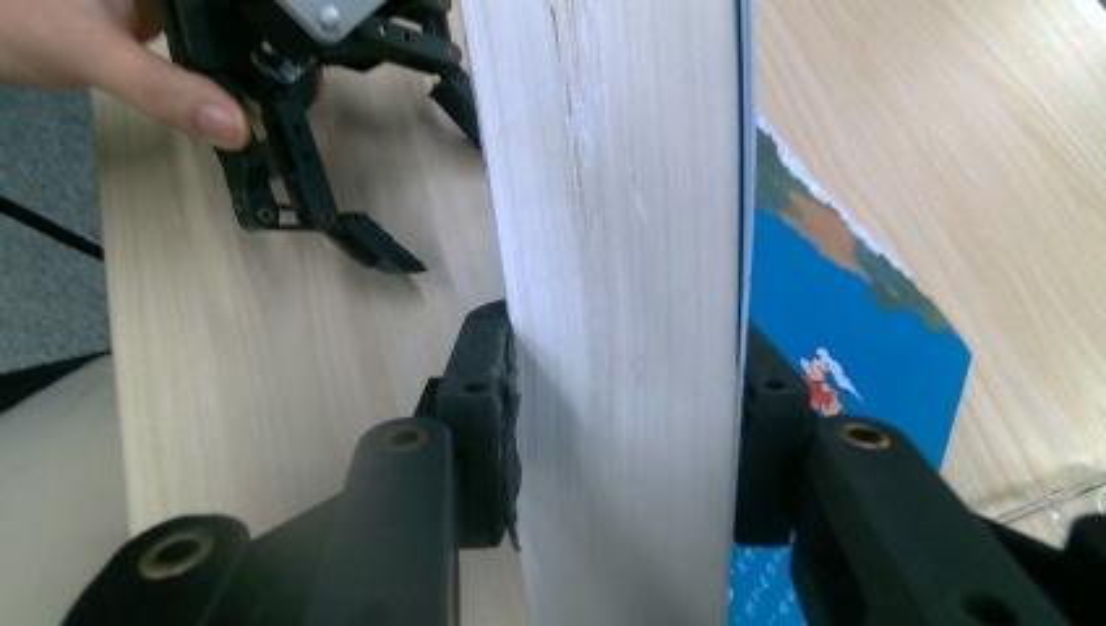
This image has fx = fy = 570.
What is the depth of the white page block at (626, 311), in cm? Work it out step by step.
Physical size ≈ 3.5 cm
Opposite edges: (512, 315), (746, 307)
Size in the image = √((746 - 512)² + (315 - 307)²) = 234 px
Depth = focal length × physical size / size in the image = 570 × 3.5 / 234 = 8.5 cm
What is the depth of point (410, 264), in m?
0.24
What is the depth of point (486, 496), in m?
0.08
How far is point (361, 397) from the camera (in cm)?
24.4
